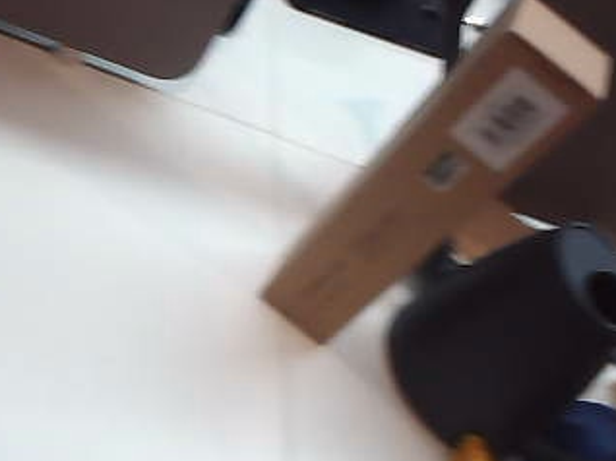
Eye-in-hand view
Length of the dark cup (longest side)?
a) 10 cm b) 19 cm c) 5 cm
b) 19 cm
width of the dark cup?
a) 13 cm b) 36 cm c) 60 cm d) 21 cm
a) 13 cm
